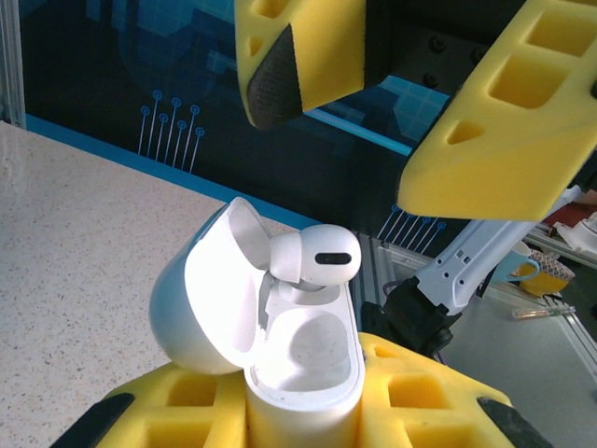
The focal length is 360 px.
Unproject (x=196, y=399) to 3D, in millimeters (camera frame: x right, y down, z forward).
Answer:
(-19, 34, 69)

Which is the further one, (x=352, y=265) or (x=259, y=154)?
(x=259, y=154)

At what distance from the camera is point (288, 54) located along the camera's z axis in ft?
0.322

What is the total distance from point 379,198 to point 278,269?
2.276 ft

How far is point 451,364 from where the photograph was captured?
58.7 cm

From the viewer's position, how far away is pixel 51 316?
41.3 centimetres

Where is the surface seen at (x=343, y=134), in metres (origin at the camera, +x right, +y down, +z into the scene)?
(0.085, -0.167, 0.685)

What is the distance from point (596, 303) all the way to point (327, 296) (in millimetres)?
3481

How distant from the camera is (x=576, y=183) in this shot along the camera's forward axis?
36.1cm

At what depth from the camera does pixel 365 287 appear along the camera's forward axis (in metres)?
0.663

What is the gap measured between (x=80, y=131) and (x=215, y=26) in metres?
0.362

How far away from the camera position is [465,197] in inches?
3.05

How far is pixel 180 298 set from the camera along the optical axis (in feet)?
0.184

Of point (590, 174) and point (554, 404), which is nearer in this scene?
point (590, 174)

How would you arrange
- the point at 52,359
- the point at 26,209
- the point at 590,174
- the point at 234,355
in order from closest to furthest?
1. the point at 234,355
2. the point at 590,174
3. the point at 52,359
4. the point at 26,209

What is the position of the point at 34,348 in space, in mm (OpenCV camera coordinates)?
(-280, 133, 381)

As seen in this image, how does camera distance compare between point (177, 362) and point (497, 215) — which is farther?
point (497, 215)

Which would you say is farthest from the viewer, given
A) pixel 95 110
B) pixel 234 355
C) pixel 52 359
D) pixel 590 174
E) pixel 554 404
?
pixel 95 110

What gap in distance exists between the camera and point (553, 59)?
0.067 m

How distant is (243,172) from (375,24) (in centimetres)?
63.9

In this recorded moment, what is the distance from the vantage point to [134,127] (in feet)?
2.361

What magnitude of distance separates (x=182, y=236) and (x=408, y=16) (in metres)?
0.525

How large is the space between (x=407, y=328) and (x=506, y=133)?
16.85 inches
